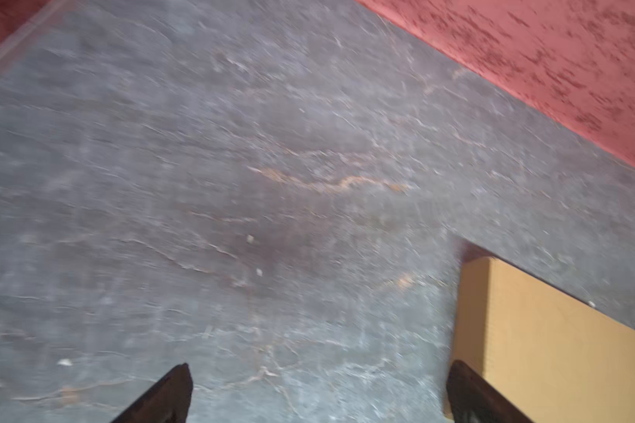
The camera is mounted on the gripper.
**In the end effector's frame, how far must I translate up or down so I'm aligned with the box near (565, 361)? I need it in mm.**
126 down

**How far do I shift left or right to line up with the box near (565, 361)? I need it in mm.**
233 to the right

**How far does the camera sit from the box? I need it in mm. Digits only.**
244

